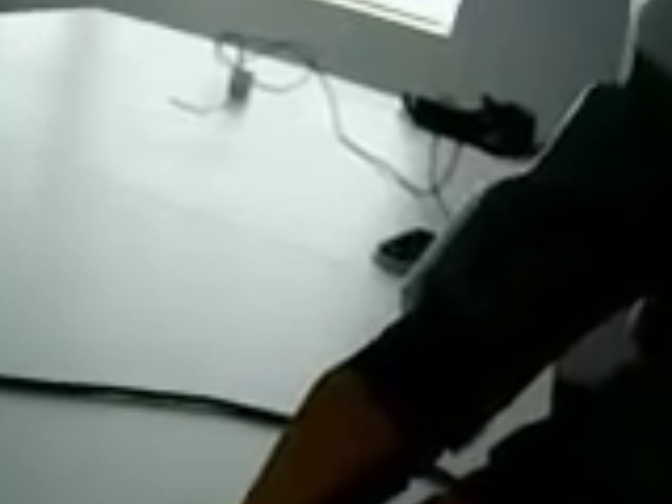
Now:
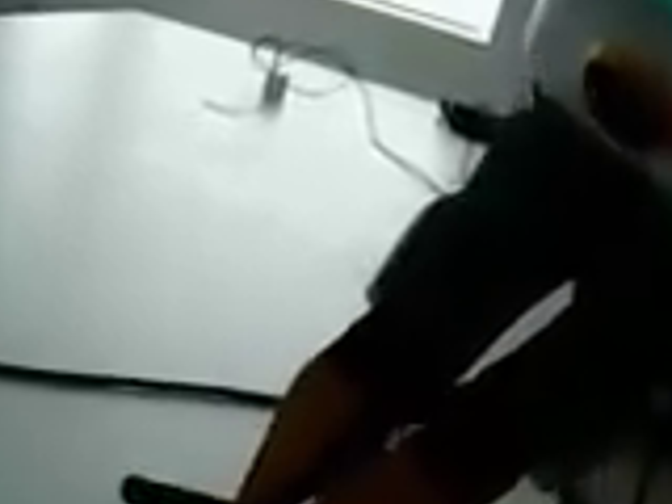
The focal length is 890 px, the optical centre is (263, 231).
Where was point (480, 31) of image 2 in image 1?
[441, 24]
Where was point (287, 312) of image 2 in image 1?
[261, 315]
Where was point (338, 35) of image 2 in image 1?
[300, 30]
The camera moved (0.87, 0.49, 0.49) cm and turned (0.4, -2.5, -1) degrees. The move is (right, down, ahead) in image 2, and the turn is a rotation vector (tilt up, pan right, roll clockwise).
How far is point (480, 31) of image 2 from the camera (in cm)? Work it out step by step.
In image 1: (441, 24)
Lens distortion: too large to triangulate
Depth by eye: about 232.1 cm
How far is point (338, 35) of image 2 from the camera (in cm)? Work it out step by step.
In image 1: (300, 30)
Lens distortion: small
With the camera's turn undone = (300, 30) rotated by (-0.4, 2.5, 1) degrees = (342, 37)
Shift in x = 342 - 338 = 4 px, too small to triangulate
Depth by eye: about 247.9 cm
